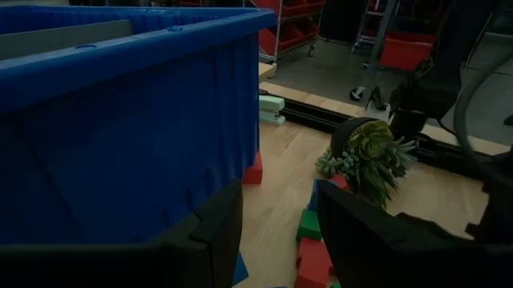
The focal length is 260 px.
Which way should a virtual pan shift the view, right or left, so that the blue bin at (120, 137) drifts toward the centre? Answer: left
Quick one, camera's view: which side of the small succulent plant at (369, 156) is closer to the gripper, left or right? Answer: left
